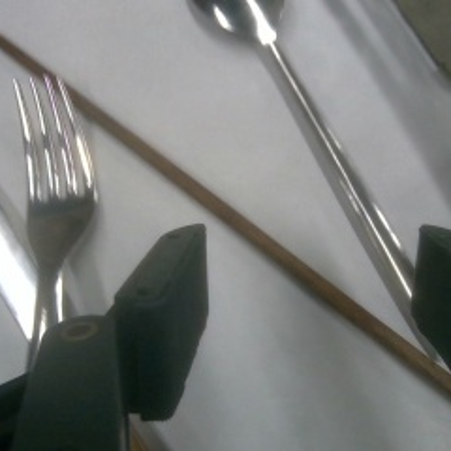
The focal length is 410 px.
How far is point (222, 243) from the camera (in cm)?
14.5
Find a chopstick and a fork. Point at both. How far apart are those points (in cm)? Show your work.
Chopstick: at (295, 267), depth ≈ 14.1 cm
Fork: at (62, 192), depth ≈ 14.5 cm
Offset across the image ≈ 8.7 cm
Depth offset = 14.5 - 14.1 = 0.4 cm
Total distance = sqrt(offset across the image^2 + depth offset^2) = sqrt(8.7^2 + 0.4^2) = 8.7 cm
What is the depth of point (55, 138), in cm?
15.0
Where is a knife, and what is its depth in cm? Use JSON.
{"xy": [6, 260], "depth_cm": 13.9}
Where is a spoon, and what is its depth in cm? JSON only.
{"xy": [239, 23], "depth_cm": 16.5}
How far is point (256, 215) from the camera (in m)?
0.148
